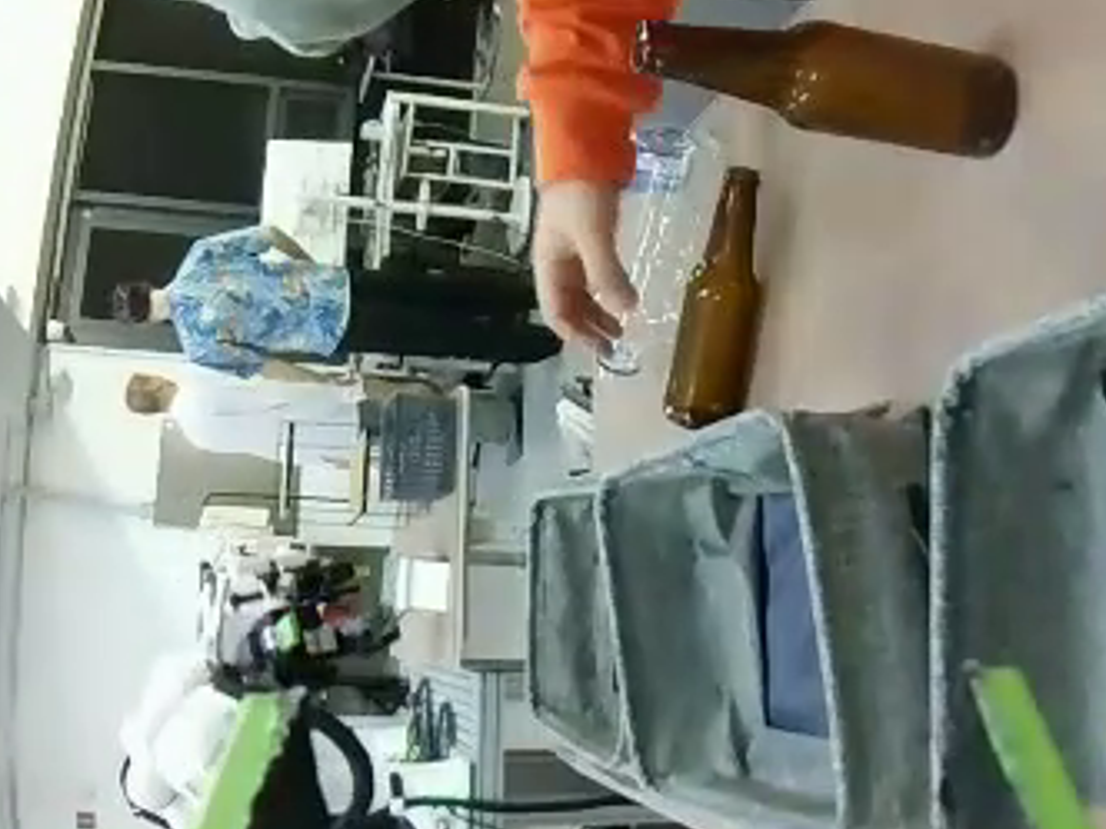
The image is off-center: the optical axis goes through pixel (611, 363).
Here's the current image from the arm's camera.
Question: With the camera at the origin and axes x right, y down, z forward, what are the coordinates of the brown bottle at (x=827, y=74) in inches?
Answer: (4.0, -5.3, 21.5)

